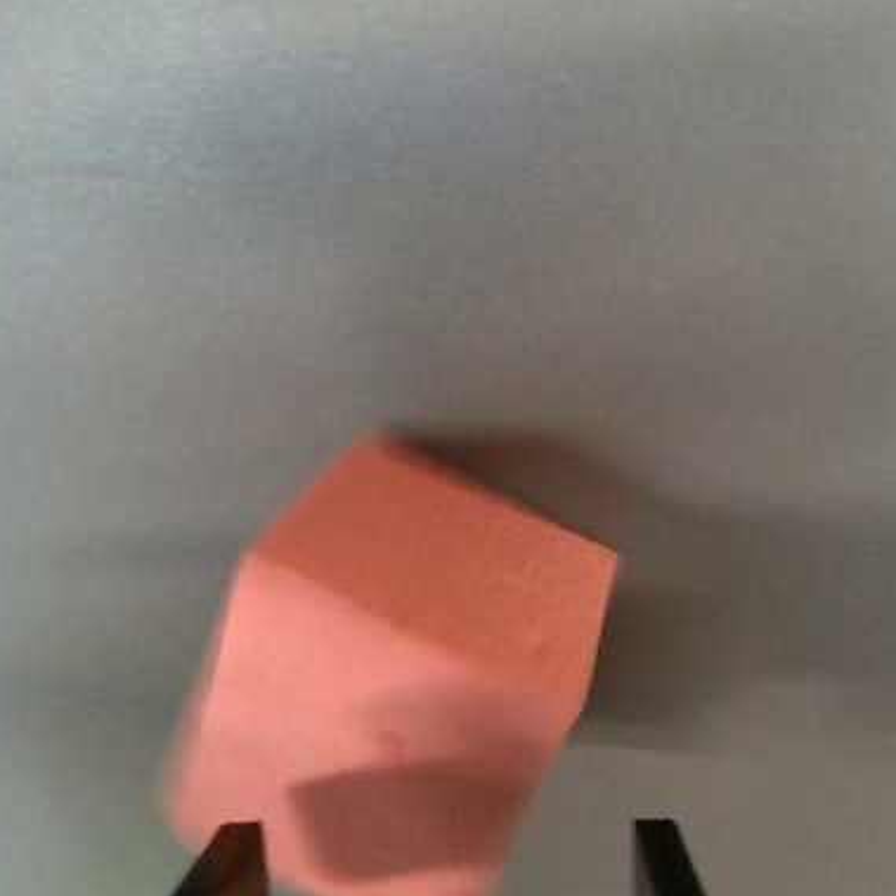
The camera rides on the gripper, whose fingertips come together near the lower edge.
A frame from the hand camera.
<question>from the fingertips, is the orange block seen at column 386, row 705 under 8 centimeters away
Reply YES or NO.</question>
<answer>YES</answer>
